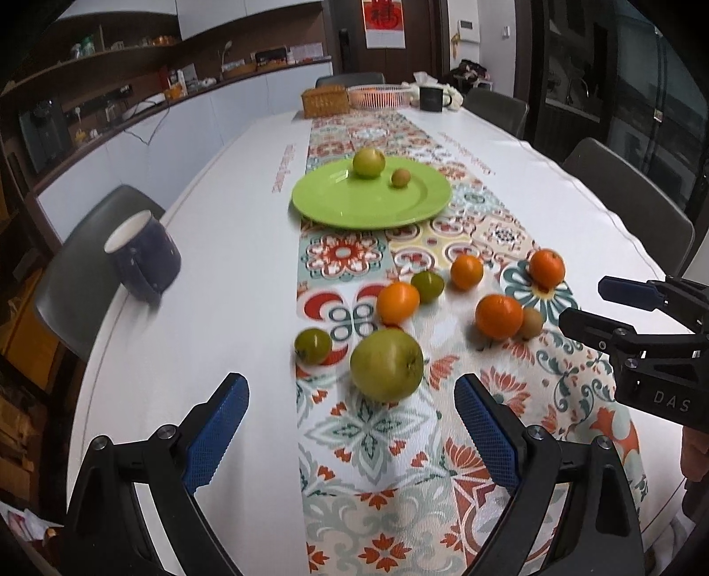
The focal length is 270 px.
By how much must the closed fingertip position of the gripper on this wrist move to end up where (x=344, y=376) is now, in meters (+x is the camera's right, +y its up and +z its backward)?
(-0.005, -0.021, -0.067)

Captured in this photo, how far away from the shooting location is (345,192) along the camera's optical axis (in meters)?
0.36

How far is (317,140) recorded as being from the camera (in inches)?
22.30

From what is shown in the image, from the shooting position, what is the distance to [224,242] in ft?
1.07

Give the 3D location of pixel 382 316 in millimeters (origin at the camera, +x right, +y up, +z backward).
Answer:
(24, -11, -210)

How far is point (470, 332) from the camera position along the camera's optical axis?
0.21m

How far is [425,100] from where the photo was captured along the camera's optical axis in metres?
0.72

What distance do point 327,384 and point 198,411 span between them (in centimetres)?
12.2

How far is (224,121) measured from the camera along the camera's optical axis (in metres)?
1.49

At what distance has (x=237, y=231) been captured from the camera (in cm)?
33.9

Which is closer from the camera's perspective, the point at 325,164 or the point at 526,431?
the point at 526,431

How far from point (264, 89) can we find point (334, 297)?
1.92 meters

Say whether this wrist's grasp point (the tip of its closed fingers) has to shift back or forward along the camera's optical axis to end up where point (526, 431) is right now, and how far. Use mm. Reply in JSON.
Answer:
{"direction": "back", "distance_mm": 64}

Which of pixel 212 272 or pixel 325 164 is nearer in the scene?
pixel 212 272

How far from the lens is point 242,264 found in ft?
0.96

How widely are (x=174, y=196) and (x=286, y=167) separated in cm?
99.7

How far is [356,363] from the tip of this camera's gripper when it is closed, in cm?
3.3

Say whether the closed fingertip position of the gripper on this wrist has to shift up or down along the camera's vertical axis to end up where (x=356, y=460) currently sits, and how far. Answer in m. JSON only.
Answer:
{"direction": "down", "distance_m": 0.069}

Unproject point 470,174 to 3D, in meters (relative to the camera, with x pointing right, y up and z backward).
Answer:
(0.202, 0.214, -0.396)

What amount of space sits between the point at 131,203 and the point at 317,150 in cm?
41.0

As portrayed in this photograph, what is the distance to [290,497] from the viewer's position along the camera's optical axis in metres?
0.14

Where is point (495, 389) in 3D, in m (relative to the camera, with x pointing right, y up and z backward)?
(0.107, -0.066, -0.176)

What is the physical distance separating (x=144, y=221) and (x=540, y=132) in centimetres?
225.2

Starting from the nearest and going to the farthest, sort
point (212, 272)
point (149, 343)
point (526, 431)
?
point (526, 431) < point (149, 343) < point (212, 272)

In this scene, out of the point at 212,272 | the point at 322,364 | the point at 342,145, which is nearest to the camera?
the point at 322,364

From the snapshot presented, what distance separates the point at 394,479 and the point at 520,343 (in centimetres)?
14.8

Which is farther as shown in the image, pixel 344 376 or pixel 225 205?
pixel 225 205
